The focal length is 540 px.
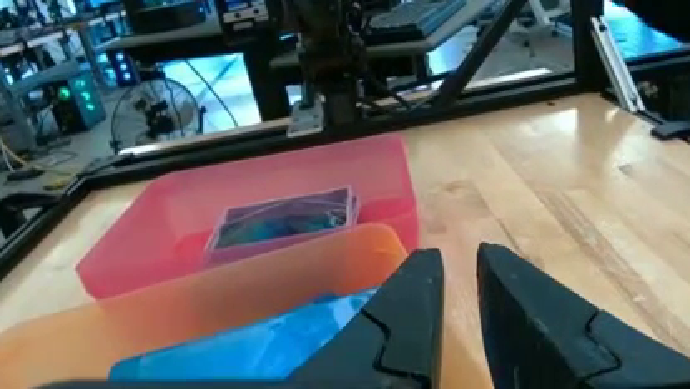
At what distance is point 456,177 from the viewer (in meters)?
0.571

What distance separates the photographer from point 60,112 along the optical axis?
13.498ft

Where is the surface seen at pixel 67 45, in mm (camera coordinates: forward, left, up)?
(4508, 2220, 1205)

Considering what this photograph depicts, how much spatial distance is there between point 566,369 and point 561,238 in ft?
1.295

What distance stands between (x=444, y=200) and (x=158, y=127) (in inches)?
115.87

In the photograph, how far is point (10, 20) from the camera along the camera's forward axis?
4015 mm

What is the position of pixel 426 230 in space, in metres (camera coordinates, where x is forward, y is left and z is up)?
(0.482, -0.074, -0.032)

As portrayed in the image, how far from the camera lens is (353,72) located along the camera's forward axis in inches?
28.90

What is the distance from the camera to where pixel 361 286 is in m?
0.380

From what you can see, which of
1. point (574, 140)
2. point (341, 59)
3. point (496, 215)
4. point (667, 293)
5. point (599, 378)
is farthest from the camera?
point (341, 59)

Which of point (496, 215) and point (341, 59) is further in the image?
point (341, 59)

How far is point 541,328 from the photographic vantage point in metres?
0.069

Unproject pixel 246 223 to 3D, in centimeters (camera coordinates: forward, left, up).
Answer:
(51.1, 8.9, -2.6)

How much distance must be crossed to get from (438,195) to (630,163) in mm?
198

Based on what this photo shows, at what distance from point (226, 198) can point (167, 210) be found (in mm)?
58

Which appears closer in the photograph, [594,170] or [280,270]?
[280,270]

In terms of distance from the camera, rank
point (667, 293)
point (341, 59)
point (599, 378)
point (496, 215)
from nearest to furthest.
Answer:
point (599, 378), point (667, 293), point (496, 215), point (341, 59)

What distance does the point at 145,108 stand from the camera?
3.269m

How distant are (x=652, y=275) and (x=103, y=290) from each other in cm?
39.3

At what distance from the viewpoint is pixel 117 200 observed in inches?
28.07

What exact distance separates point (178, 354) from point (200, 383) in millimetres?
314

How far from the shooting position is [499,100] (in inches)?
28.78

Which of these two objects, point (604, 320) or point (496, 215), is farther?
point (496, 215)
